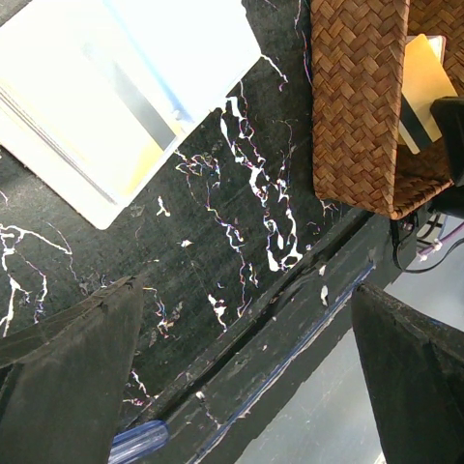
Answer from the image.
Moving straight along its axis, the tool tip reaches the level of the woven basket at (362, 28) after 0.195 m.
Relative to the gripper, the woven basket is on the right.
